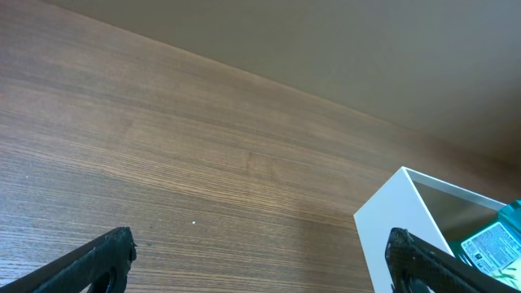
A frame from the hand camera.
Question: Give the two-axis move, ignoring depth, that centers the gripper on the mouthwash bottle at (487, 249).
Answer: Right by 11 inches / down by 7 inches

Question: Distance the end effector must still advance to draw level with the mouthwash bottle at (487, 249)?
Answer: Roughly 6 inches

